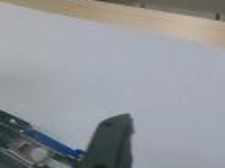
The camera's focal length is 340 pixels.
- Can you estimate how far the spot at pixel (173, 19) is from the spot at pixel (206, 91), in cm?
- approximately 19.2 cm
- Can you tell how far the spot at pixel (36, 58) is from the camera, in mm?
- approximately 325 mm
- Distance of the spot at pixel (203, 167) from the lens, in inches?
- approximately 7.3 in
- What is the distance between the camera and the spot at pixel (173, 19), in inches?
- approximately 16.5 in
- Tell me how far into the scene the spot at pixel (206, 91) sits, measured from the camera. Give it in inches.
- approximately 9.7 in
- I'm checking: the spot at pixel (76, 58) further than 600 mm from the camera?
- no
